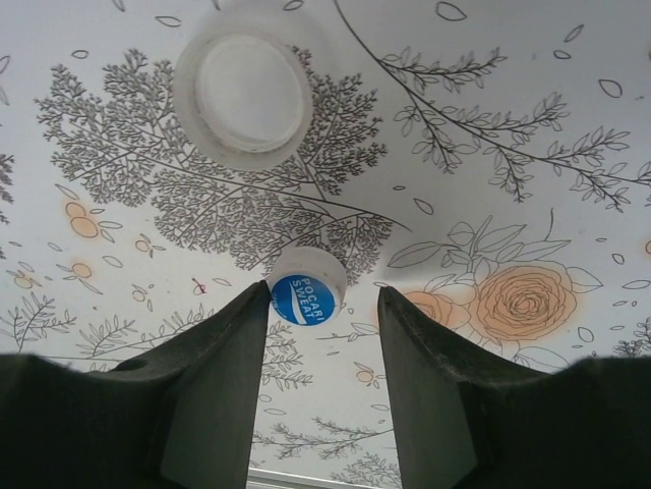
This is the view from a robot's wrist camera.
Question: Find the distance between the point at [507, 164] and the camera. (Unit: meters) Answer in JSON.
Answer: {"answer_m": 0.129}

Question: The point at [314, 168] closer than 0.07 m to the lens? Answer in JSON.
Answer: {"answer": false}

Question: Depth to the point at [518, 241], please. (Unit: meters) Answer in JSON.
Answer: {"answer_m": 0.143}

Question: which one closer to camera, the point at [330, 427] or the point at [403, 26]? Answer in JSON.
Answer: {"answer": "point at [403, 26]"}

